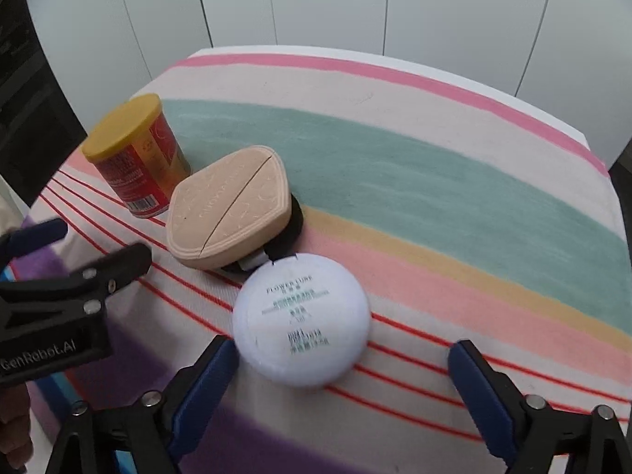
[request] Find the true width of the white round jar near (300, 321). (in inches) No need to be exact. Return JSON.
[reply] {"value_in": 2}
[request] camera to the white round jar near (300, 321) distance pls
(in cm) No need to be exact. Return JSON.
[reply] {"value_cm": 11}
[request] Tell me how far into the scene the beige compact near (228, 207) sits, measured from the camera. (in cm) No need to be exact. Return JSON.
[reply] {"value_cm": 11}
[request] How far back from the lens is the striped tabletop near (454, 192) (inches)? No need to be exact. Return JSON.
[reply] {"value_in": 6}
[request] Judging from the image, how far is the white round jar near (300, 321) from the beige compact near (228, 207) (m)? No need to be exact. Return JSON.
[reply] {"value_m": 0.06}
